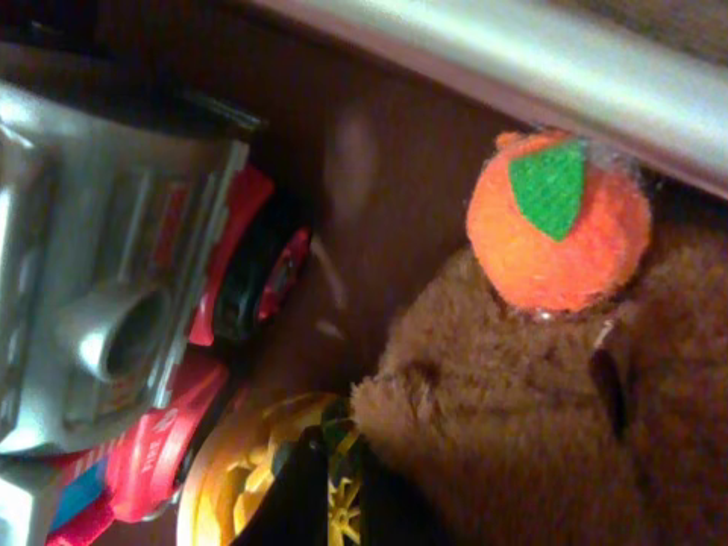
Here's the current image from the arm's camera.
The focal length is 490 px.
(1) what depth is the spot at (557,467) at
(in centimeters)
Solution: 6.6
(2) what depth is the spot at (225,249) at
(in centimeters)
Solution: 9.1
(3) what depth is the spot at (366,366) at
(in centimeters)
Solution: 12.2
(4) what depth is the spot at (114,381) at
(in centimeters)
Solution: 7.2
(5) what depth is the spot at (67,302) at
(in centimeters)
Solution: 6.7
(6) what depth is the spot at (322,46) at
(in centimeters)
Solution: 10.5
